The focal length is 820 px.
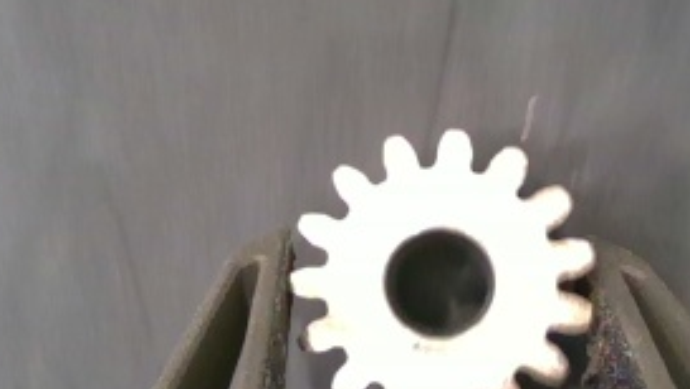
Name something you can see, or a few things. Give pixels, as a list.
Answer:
- silvery planetary gear (443, 286)

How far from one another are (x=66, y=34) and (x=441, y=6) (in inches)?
2.54

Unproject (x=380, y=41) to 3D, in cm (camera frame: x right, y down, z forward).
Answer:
(0.6, -2.5, 13.9)

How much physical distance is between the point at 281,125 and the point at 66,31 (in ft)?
0.136

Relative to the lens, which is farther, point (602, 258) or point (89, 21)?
point (89, 21)

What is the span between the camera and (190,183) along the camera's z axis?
143 millimetres

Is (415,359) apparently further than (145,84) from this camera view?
No

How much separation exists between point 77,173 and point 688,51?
10.4 cm

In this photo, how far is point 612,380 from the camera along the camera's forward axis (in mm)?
107

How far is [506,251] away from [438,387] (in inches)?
0.81

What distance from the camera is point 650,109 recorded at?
0.434 ft

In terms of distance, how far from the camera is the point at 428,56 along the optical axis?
0.138 meters

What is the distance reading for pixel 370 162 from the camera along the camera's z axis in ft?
0.455

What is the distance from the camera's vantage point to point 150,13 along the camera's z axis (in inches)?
5.70

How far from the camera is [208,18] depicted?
0.470ft

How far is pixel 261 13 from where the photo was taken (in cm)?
14.2

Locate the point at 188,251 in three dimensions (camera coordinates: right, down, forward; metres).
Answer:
(-0.027, 0.010, 0.143)

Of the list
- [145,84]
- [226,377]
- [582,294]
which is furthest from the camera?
[145,84]
